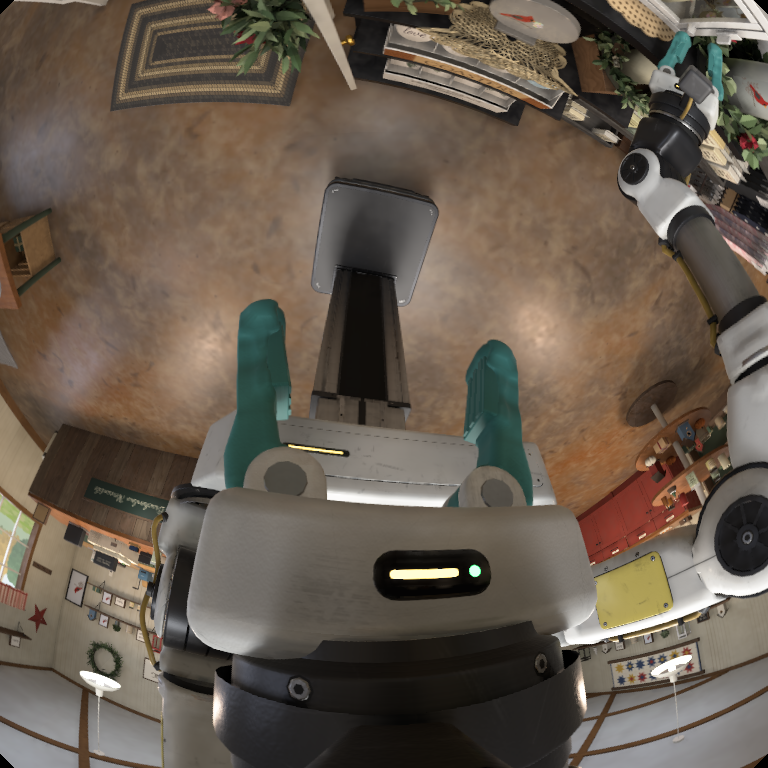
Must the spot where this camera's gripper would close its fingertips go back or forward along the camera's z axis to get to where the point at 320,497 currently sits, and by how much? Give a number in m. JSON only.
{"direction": "back", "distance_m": 0.059}

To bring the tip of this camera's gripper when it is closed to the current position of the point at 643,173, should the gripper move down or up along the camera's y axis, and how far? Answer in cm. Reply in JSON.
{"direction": "up", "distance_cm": 17.6}

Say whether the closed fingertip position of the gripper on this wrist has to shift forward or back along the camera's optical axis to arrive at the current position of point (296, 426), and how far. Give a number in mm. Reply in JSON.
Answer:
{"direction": "forward", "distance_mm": 172}

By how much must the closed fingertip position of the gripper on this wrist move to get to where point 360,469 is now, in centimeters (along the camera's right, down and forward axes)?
(-2.0, 9.3, 15.6)

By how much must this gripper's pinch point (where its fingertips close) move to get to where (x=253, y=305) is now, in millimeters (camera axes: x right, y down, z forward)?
(-43, -9, -23)

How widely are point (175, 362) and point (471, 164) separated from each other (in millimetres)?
1947

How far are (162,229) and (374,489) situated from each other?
1.60 metres

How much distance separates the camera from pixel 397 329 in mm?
920

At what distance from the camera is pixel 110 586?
2.78 meters

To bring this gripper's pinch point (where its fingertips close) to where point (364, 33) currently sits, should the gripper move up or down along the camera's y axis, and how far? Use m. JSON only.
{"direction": "up", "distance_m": 0.883}

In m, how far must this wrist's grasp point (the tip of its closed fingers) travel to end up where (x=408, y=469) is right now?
0.19

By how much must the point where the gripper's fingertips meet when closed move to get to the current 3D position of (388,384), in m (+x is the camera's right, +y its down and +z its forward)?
(0.011, 0.018, 0.623)

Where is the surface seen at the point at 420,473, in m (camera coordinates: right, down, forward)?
(0.034, 0.083, 0.289)

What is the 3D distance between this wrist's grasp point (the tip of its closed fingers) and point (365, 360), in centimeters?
66.7

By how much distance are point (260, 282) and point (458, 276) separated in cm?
94.6

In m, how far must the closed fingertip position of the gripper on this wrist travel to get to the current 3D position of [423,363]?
1.71

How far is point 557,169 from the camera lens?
1.04 m

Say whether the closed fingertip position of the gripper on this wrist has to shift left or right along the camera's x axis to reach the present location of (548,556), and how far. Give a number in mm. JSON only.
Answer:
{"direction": "right", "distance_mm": 30}

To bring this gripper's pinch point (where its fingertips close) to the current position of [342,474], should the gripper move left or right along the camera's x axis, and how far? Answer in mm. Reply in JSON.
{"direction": "left", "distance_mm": 35}

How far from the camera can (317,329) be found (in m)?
1.62
